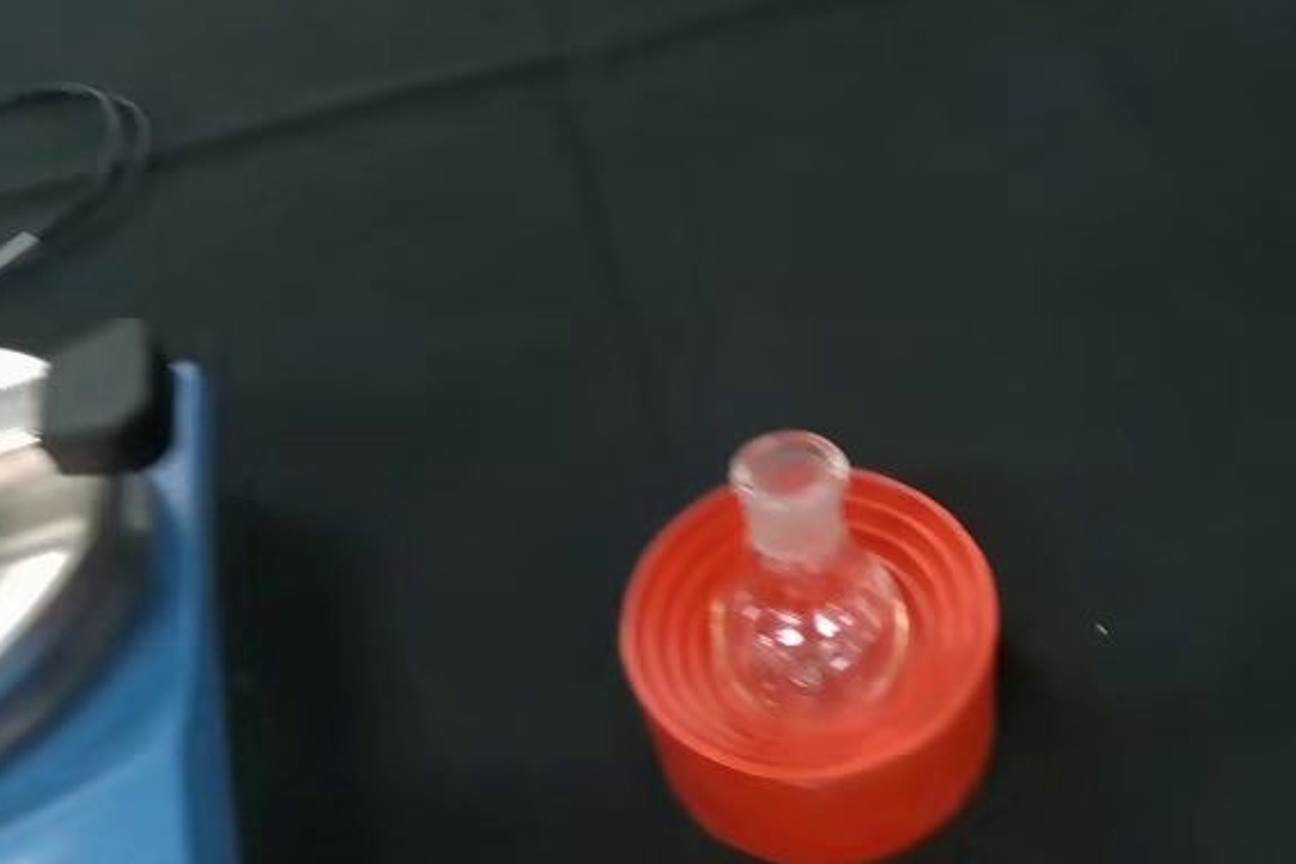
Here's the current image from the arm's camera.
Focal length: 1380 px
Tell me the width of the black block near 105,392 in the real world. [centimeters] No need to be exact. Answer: I'd say 3 cm.
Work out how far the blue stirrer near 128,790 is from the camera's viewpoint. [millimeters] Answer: Somewhere near 336 mm.
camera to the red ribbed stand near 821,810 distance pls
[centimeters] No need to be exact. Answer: Looks like 34 cm.
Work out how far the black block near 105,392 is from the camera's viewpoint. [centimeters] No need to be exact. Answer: Close to 35 cm.
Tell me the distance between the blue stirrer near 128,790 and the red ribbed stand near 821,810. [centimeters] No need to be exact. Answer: Straight line: 17 cm.
